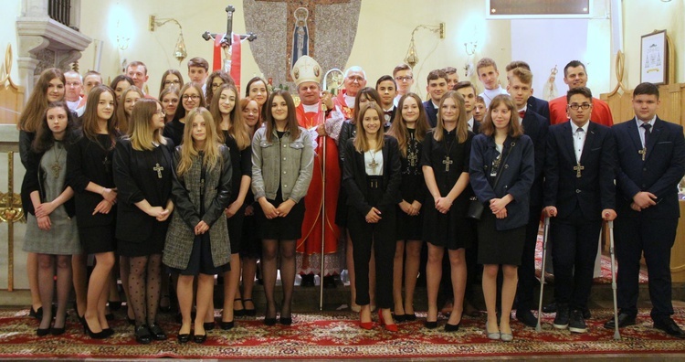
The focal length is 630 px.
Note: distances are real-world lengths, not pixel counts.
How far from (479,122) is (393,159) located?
83 centimetres

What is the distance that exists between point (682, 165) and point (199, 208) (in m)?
3.09

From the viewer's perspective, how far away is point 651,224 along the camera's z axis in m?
4.12

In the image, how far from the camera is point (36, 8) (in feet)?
25.5

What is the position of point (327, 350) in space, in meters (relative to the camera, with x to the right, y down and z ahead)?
(-0.09, 0.98, 3.65)

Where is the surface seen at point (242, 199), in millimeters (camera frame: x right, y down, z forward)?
(-622, 116, 3916)

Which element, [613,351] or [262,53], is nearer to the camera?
[613,351]

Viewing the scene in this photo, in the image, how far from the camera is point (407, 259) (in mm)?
4246

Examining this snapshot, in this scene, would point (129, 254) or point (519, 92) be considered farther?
point (519, 92)

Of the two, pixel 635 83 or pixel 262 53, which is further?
pixel 262 53

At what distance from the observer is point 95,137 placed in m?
3.75

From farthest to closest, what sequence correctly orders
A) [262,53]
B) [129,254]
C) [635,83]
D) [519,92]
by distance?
[262,53]
[635,83]
[519,92]
[129,254]

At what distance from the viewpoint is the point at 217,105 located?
3971mm

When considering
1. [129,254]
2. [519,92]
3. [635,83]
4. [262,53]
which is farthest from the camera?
[262,53]

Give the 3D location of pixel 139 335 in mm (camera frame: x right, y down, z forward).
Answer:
(-1200, 909, 3719)

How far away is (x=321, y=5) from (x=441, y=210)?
7.89 metres

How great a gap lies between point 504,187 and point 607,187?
0.74 metres

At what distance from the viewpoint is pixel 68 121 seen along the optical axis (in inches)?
151

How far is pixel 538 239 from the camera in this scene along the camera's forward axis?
7.08 m

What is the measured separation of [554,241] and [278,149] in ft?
6.31

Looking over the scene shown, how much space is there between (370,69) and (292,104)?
285 inches

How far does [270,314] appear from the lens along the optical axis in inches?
162

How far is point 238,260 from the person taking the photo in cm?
405
